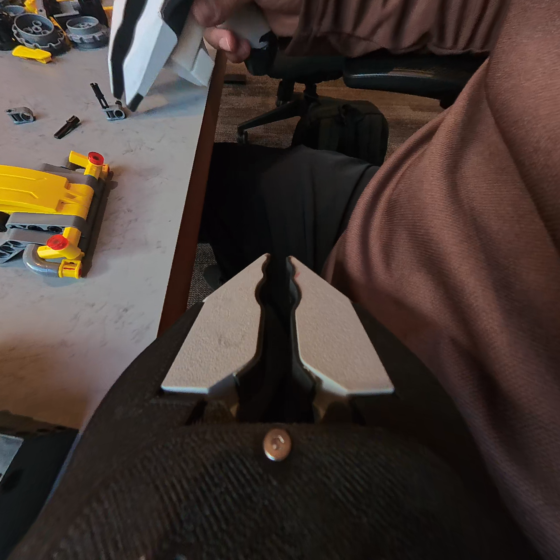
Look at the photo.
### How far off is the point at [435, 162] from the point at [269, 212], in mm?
Best guess: 176 millimeters.

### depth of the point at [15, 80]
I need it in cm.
Maybe 21.5 centimeters.

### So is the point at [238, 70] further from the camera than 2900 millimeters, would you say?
No.

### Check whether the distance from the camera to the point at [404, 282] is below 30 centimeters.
Yes.

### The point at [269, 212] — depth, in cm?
Around 27.5 centimeters.

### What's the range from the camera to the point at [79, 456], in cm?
Around 5.1 centimeters.

